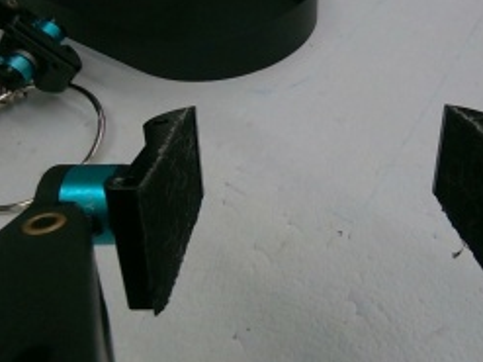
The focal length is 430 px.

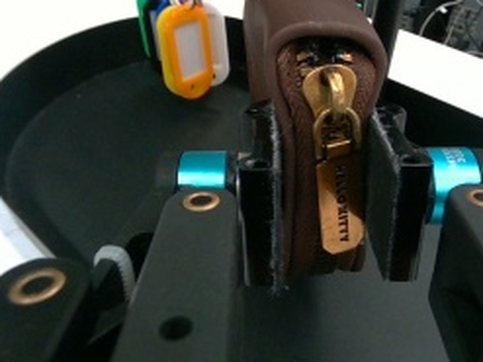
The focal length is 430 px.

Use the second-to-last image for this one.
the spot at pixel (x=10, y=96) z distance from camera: 10.8 in
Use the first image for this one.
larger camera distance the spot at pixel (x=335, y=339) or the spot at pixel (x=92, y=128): the spot at pixel (x=92, y=128)
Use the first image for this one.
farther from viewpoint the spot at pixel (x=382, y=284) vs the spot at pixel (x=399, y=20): the spot at pixel (x=399, y=20)
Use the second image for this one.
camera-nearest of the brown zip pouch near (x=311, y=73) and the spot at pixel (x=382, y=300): the brown zip pouch near (x=311, y=73)
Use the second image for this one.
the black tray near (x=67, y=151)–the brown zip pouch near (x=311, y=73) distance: 6.2 in
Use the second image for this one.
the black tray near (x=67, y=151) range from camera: 8.5 in
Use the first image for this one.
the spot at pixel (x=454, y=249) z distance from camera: 6.9 in
